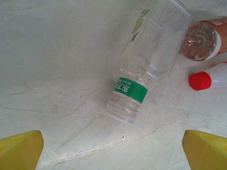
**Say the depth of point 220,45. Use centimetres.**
18.1cm

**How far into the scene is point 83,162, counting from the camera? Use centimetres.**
18.9cm

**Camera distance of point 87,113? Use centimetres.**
19.0cm

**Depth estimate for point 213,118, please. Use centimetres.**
26.8cm

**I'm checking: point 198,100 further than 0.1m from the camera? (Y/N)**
Y

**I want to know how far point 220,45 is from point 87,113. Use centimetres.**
19.9cm

